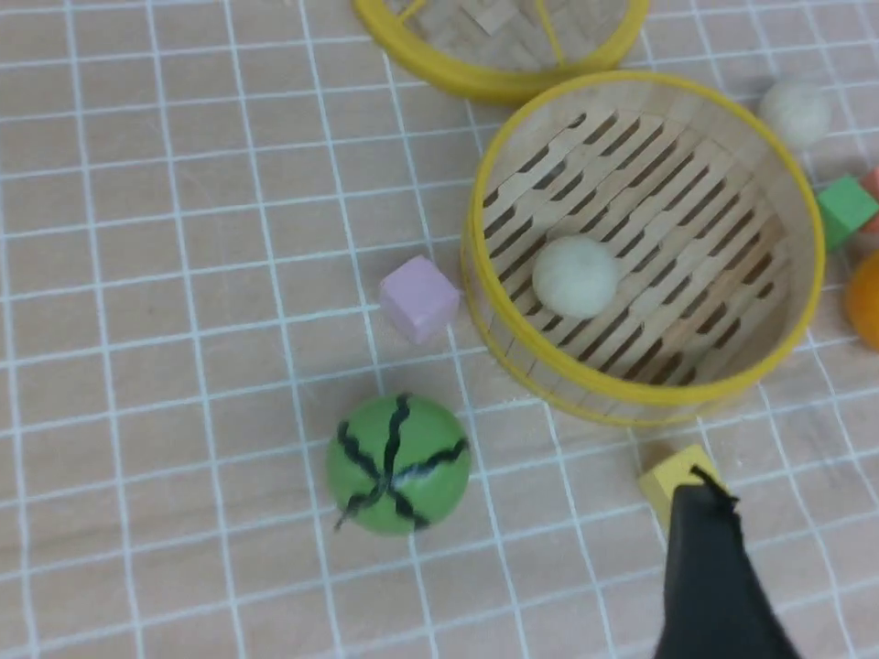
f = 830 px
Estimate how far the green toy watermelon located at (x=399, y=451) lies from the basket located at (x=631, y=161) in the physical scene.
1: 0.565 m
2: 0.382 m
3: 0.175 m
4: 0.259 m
4
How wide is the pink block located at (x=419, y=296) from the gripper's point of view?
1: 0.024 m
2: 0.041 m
2
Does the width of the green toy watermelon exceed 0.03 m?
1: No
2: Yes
2
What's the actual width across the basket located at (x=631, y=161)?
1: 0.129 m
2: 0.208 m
2
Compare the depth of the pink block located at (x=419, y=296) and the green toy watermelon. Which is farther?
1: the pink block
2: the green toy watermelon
1
